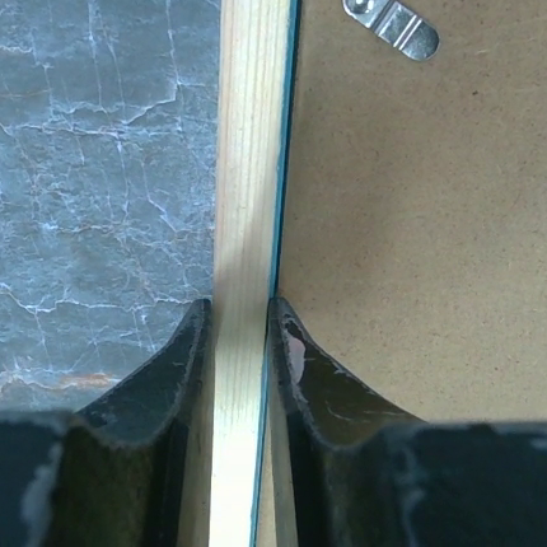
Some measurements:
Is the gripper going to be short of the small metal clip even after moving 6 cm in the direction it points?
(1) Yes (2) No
(2) No
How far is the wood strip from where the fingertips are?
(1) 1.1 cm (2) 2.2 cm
(1) 1.1 cm
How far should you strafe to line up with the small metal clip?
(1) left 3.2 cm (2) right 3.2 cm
(2) right 3.2 cm
